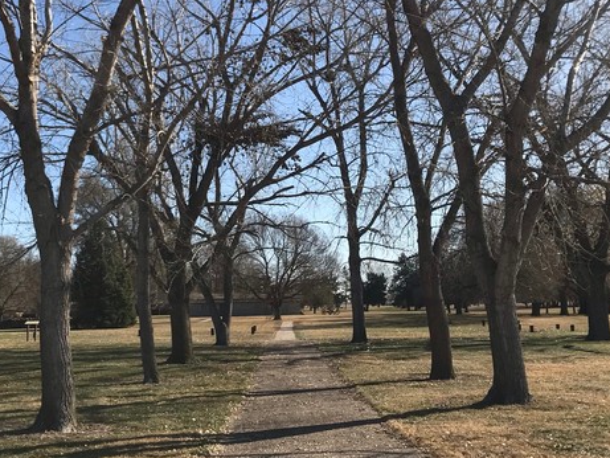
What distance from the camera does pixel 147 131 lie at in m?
12.4

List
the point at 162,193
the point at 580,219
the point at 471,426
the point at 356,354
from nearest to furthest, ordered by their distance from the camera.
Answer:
the point at 471,426 < the point at 580,219 < the point at 162,193 < the point at 356,354

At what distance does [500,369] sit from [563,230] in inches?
96.1

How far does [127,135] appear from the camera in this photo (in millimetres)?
13851

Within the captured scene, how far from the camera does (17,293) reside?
6851 centimetres

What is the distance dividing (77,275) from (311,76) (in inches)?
1634

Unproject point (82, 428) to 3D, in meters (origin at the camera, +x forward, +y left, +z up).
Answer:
(10.34, 2.99, -2.68)

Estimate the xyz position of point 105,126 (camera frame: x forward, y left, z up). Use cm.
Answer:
(947, 248, 128)

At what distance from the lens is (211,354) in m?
25.7

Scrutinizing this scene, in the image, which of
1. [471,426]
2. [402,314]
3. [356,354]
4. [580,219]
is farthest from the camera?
[402,314]

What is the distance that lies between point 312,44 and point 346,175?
9188 mm

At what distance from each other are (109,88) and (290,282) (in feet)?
205

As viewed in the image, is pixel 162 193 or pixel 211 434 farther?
pixel 162 193

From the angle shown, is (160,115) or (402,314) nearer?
(160,115)

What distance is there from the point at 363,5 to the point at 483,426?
22.0 ft

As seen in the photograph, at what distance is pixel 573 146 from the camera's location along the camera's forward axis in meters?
11.0

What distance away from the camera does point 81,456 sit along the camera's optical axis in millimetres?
8517

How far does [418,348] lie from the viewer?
27229mm

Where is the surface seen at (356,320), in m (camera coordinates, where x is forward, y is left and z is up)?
(30.93, -2.00, -3.61)

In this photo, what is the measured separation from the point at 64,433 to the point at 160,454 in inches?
76.8

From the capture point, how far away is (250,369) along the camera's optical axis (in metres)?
19.9

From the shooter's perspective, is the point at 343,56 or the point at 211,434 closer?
the point at 211,434

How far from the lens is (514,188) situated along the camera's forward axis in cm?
1167
